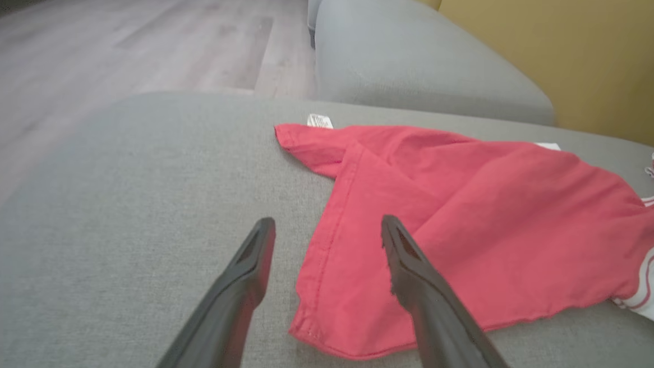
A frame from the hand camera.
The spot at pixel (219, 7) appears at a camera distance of 216.3 cm.
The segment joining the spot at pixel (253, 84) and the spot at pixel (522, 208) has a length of 124.9 cm.
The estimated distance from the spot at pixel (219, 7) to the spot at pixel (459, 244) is 259.0 cm.
